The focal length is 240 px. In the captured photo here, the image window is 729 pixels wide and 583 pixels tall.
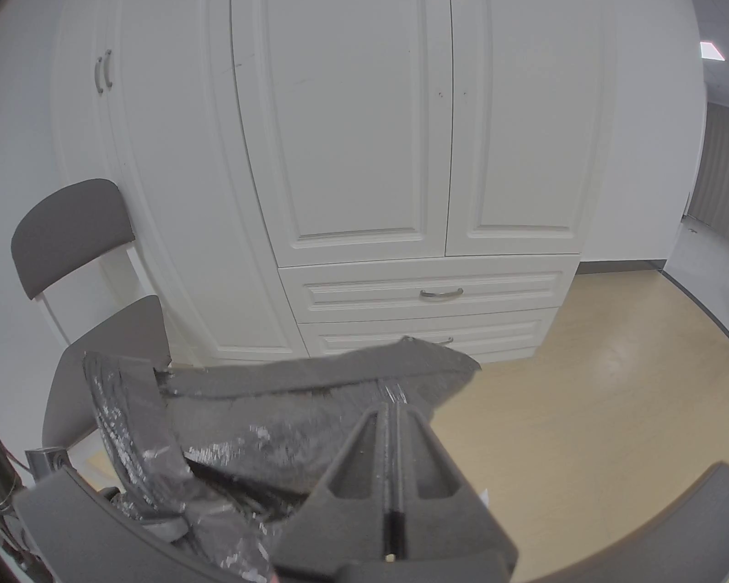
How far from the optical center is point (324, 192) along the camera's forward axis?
0.449m

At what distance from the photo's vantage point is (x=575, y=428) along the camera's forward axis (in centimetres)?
49.9

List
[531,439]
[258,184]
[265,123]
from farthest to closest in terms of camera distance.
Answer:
[531,439]
[258,184]
[265,123]

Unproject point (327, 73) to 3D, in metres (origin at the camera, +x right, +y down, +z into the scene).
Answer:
(-0.074, -0.372, 0.315)

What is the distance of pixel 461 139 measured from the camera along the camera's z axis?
1.204 feet

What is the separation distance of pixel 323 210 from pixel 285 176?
103 mm

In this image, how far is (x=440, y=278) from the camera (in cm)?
54.9

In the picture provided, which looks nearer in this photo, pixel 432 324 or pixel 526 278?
pixel 526 278

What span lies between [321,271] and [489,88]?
0.518m

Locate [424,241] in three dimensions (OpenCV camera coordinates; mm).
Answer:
(131, -109, 501)

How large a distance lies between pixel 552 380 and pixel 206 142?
3.903 ft

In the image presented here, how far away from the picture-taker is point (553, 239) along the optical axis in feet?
1.518

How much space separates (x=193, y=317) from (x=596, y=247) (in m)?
1.938

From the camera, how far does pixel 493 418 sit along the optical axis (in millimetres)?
604

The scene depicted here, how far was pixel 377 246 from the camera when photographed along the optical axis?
0.512 meters

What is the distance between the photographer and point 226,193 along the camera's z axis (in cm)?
45.4

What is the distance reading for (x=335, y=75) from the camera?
12.45 inches

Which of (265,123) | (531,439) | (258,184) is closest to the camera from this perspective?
(265,123)

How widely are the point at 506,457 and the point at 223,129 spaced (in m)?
1.030

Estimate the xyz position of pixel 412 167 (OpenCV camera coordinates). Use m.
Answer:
(0.088, -0.235, 0.409)

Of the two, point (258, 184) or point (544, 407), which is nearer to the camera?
point (258, 184)

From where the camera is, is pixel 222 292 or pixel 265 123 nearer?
pixel 265 123

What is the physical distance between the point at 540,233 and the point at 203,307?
3.134 feet
